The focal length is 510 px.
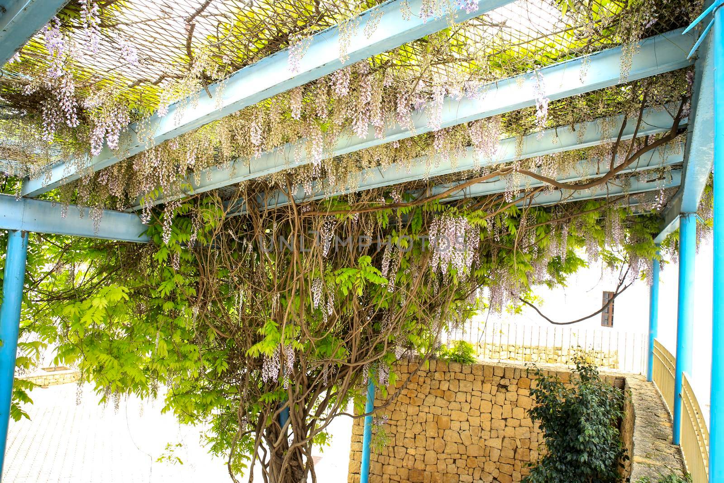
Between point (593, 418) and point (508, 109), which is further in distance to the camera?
point (593, 418)

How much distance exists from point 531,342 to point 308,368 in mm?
4294

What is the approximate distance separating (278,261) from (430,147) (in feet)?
6.72

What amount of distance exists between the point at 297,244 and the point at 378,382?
2.15m

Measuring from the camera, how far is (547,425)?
4.83m

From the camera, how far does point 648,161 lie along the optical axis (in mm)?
3393

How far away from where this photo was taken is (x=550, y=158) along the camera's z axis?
3514 mm

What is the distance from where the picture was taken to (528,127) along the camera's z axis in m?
3.04

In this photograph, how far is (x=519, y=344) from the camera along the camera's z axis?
8.13 metres

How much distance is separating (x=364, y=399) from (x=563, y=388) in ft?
6.95

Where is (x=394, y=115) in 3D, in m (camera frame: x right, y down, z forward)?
(0.17, -0.67, 2.70)

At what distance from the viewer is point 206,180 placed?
12.3 feet

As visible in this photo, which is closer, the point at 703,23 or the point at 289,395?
the point at 703,23

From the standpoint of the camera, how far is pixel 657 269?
5.99 metres

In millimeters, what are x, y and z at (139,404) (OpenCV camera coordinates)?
(-4982, 3641, 11469)

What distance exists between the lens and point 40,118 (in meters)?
2.81

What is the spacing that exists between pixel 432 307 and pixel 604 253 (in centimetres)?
203

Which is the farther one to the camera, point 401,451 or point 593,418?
point 401,451

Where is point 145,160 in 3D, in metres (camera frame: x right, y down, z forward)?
(-1.37, -0.51, 3.25)

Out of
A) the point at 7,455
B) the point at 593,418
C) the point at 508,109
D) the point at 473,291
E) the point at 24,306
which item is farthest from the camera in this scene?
the point at 7,455

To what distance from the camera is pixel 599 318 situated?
11727 millimetres

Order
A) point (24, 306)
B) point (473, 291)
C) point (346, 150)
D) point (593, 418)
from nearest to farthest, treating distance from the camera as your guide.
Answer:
1. point (346, 150)
2. point (24, 306)
3. point (593, 418)
4. point (473, 291)

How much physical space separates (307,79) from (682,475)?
131 inches
